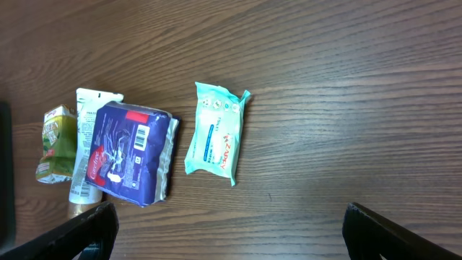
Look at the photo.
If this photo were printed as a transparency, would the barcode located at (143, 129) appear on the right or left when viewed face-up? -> left
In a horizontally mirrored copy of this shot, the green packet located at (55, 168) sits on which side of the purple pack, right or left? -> right
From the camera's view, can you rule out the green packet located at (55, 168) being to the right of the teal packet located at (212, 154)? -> yes
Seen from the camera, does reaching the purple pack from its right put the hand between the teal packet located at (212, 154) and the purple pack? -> yes
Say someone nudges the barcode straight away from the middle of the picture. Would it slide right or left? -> left
